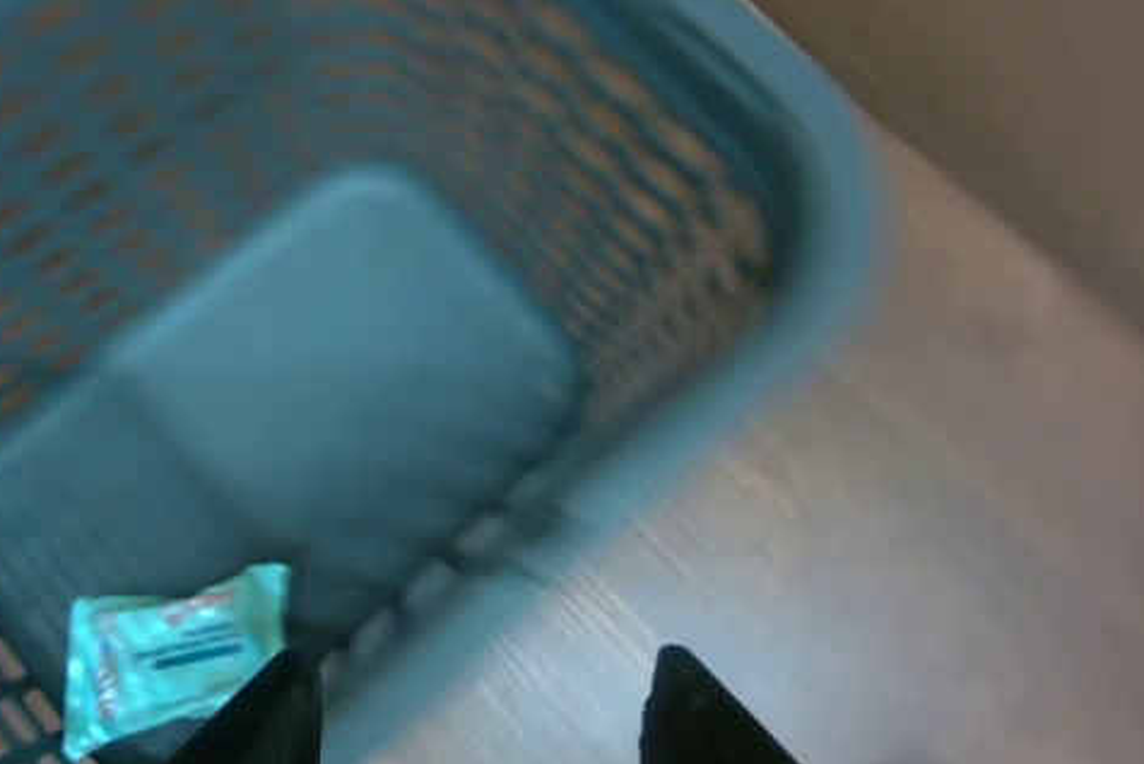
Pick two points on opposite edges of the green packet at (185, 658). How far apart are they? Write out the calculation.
Physical size ≈ 12.2 cm
Edges: (67, 681), (282, 640)
Size in pixels = √((282 - 67)² + (681 - 640)²) = 219 px
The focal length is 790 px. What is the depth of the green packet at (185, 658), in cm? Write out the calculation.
Depth = focal length × physical size / size in pixels = 790 × 12.2 / 219 = 44.0 cm
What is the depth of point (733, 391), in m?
0.22
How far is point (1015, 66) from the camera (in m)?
0.49
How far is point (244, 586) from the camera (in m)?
0.42
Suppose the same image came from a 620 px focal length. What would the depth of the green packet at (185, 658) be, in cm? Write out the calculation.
Depth = focal length × physical size / size in pixels = 620 × 12.2 / 219 = 34.5 cm
